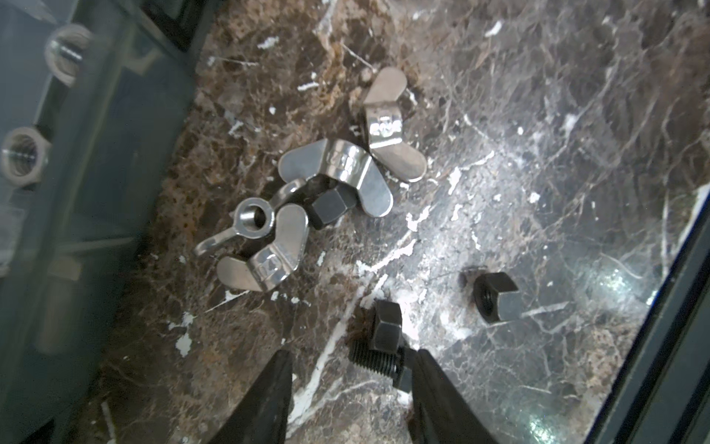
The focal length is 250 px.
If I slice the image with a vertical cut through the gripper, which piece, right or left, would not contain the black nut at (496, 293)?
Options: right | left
left
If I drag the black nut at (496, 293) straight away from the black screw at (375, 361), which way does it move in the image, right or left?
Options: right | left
right
